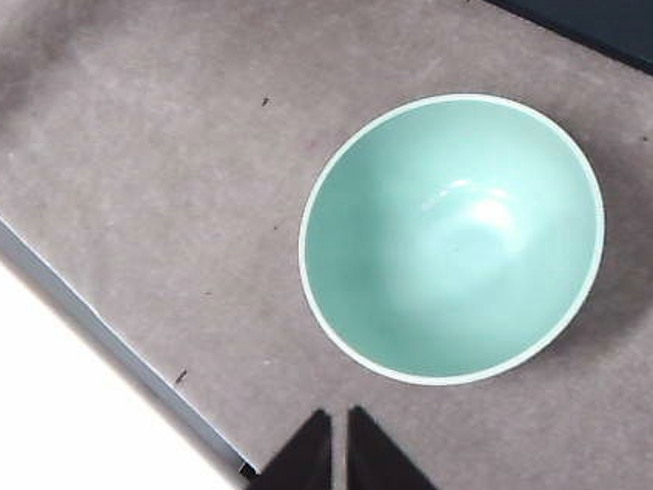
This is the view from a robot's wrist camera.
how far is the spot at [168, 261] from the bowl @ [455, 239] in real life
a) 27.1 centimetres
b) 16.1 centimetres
b) 16.1 centimetres
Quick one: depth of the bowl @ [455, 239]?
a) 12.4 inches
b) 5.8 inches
a) 12.4 inches
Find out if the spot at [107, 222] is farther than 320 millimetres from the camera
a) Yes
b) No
a) Yes
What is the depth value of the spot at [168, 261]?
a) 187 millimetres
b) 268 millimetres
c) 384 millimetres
c) 384 millimetres
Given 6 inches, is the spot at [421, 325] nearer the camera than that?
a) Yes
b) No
b) No
